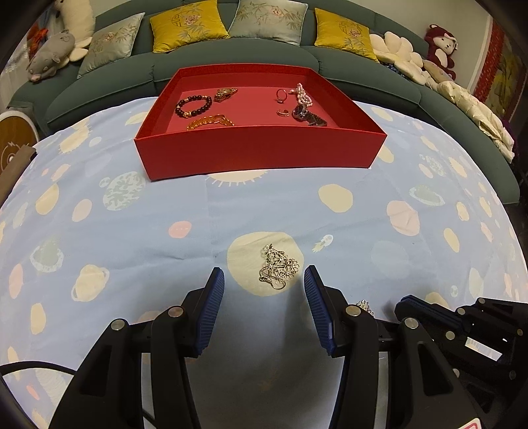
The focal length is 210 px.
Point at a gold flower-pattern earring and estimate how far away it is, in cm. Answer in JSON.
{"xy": [279, 267], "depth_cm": 14.0}
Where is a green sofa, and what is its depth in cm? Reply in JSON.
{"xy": [230, 55], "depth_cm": 61.1}
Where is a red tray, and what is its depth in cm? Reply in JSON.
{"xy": [260, 154], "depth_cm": 17.5}
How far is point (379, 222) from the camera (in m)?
0.170
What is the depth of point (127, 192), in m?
0.165
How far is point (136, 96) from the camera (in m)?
0.622
